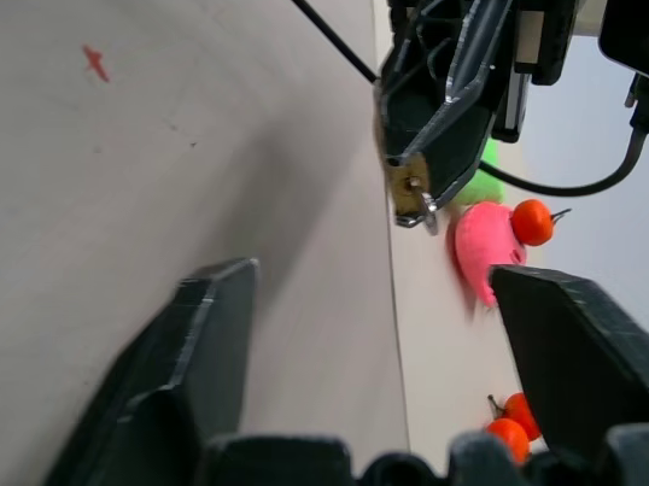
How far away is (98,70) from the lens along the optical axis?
0.609ft

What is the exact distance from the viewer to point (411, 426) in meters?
0.314

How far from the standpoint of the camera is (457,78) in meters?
0.104

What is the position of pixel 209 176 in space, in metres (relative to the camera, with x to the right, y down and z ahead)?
(-0.053, -0.030, 0.222)

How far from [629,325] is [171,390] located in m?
0.064

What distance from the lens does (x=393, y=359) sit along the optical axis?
0.316m

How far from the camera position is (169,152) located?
206 mm

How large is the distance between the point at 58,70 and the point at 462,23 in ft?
0.467

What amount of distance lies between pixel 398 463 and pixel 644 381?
0.033 meters

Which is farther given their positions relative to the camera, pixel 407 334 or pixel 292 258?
pixel 407 334

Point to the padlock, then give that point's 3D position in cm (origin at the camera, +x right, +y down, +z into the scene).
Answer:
[407,186], at (1.9, -1.3, 11.0)

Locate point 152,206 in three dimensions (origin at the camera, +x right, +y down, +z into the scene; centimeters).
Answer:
(-6.8, -1.4, 19.2)

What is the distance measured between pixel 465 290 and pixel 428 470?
419mm

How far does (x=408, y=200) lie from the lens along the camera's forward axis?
0.112m

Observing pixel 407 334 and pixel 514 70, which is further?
pixel 407 334

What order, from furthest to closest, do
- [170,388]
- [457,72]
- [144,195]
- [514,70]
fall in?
1. [144,195]
2. [514,70]
3. [457,72]
4. [170,388]

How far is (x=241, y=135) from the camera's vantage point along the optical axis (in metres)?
0.246

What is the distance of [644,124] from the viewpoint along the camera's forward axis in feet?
0.610
